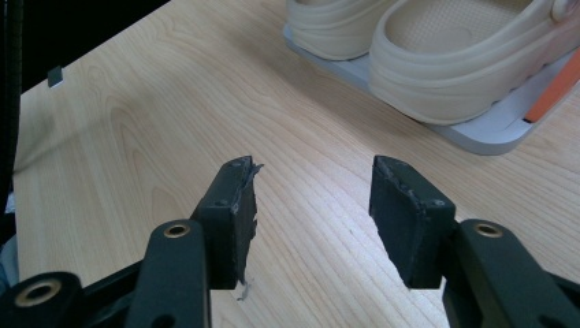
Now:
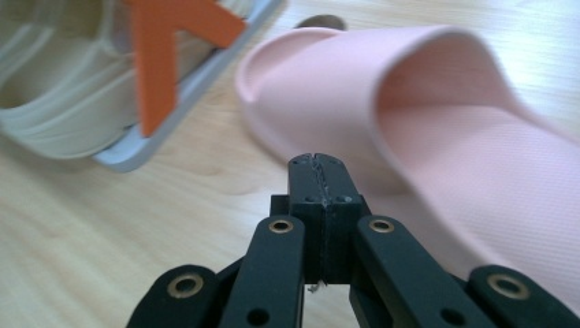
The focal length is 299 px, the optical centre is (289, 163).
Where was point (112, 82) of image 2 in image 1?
[529, 46]
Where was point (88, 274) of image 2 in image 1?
hidden
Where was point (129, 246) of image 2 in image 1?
hidden
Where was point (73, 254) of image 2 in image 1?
hidden
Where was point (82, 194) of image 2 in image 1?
[424, 165]
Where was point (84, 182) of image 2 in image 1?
[421, 150]
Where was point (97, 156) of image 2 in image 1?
[456, 128]
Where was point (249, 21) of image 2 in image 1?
out of view
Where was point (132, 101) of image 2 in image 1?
[521, 74]
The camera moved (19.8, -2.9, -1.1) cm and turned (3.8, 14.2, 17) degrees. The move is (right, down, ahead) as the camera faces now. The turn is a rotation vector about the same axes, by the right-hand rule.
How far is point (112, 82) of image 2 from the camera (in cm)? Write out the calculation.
Same point in image 1: (529, 46)
Lens distortion: small
Without the rotation = (529, 46) rotated by (-3.8, -14.2, -17) degrees = (389, 37)
Parallax in x = 389 - 112 = 277 px
Pixels from centre = 389 - 289 = 100 px
Depth = (focal length · move right - pixels from centre · move ahead) / parallax = (299 · 19.8 - 100 · (-1.1)) / 277 = (5920.2 - (-110)) / 277 = 6030.2 / 277 = 21.8 cm
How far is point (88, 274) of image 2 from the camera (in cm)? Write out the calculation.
Same point in image 1: hidden, so can't triangulate
Estimated depth ≈ 19.0 cm
